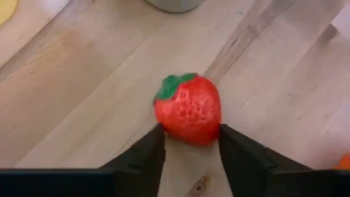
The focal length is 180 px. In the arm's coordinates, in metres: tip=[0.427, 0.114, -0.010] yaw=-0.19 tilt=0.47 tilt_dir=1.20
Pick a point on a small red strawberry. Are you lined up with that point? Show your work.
Small red strawberry: at (189, 110)
Where the gripper would land: (192, 130)
Gap right in the picture ≈ -0.004 m
Gap up in the picture ≈ 0.012 m
Picture right, in the arm's axes = (cos(yaw), sin(yaw)) = (cos(-0.19), sin(-0.19)) = (0.982, -0.189)
Picture up, in the arm's axes = (-sin(yaw), cos(yaw)) = (0.189, 0.982)
Move = gap right × picture right + gap up × picture up = -0.004 × (0.982, -0.189) + 0.012 × (0.189, 0.982) = (-0.002, 0.013) m
New position = tip + move = (0.427, 0.114) + (-0.002, 0.013) = (0.425, 0.127) m
Length of the move = √((-0.002)² + 0.013²) = 0.013 m
Lined up (within 0.02 m)? 0.013 < 0.02, so yes
